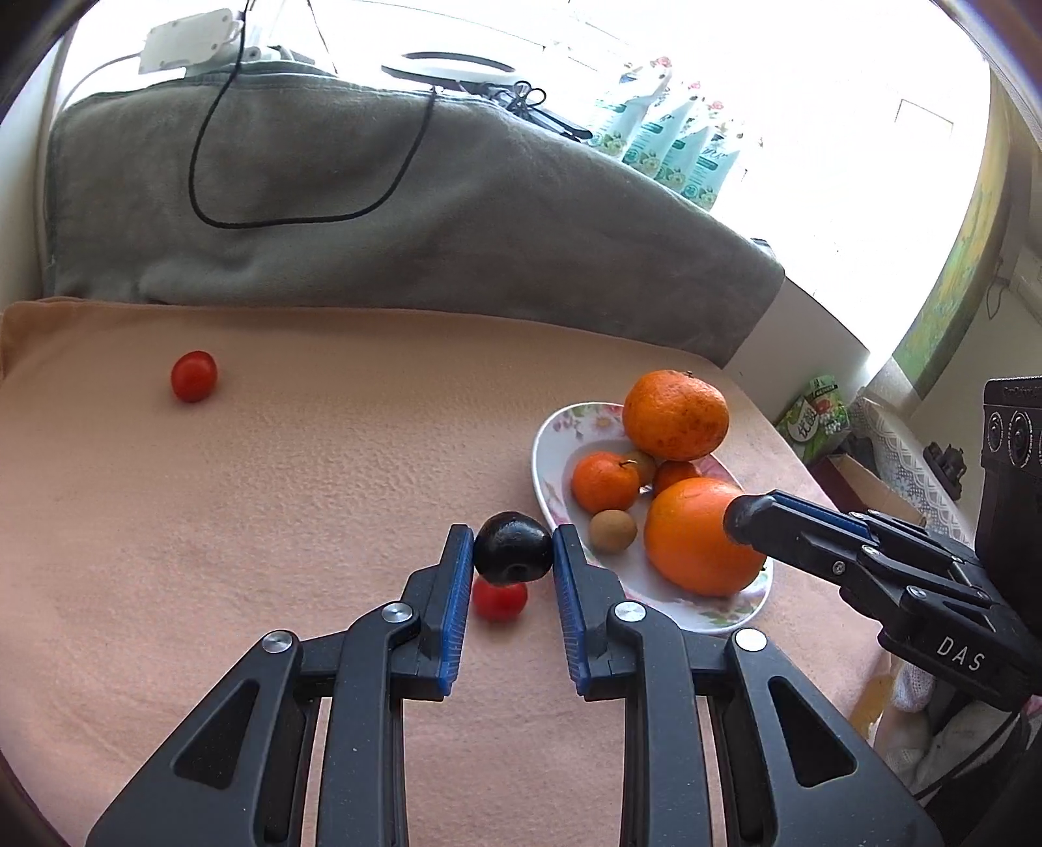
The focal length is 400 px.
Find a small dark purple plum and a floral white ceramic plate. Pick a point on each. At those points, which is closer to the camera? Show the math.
Small dark purple plum: at (513, 546), depth ≈ 11.6 cm
Floral white ceramic plate: at (546, 457), depth ≈ 22.7 cm
Depths: 11.6 < 22.7
Closer: small dark purple plum
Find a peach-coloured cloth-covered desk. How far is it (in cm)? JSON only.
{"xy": [261, 496], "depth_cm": 17.2}
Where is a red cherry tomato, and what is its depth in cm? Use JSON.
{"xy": [500, 600], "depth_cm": 16.3}
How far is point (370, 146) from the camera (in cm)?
21.1
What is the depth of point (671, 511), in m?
0.20
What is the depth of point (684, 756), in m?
0.04
